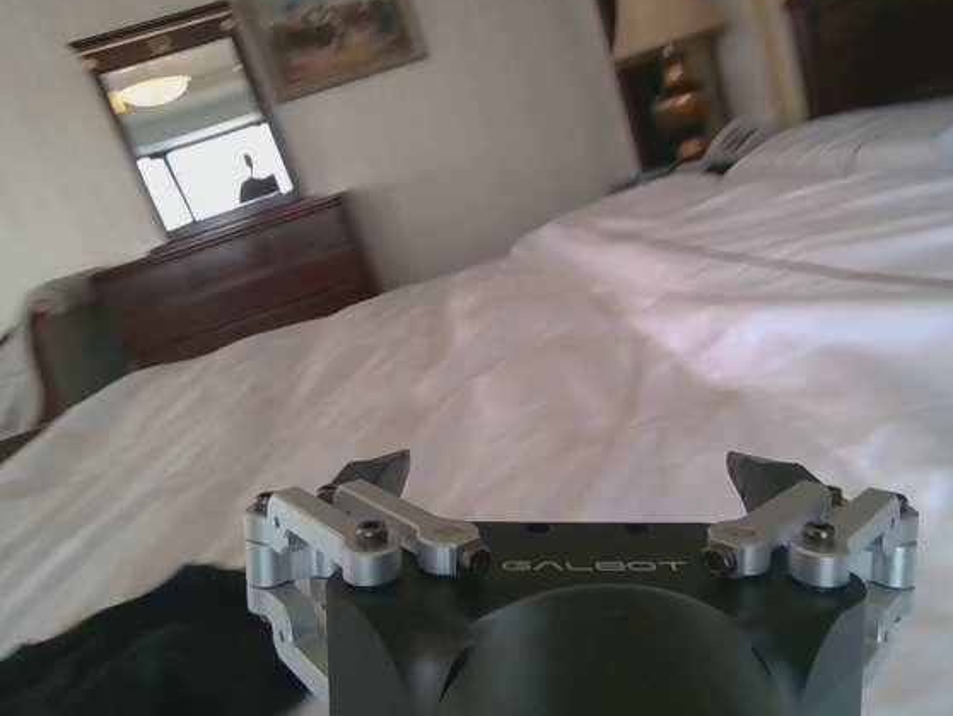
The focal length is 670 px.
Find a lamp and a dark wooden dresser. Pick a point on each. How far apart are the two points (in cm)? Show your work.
Lamp: pixel (661, 11), depth ≈ 224.4 cm
Dark wooden dresser: pixel (279, 267), depth ≈ 301.3 cm
Difference in the image plane ≈ 178.1 cm
Depth difference = 301.3 - 224.4 = 76.9 cm
Straight-line distance = sqrt(difference in the image plane^2 + depth difference^2) = sqrt(178.1^2 + 76.9^2) = 194.0 cm
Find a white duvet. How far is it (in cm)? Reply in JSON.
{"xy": [885, 332], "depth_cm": 51.0}
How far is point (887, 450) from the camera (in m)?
0.419
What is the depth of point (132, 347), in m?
2.958
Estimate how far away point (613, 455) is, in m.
0.581
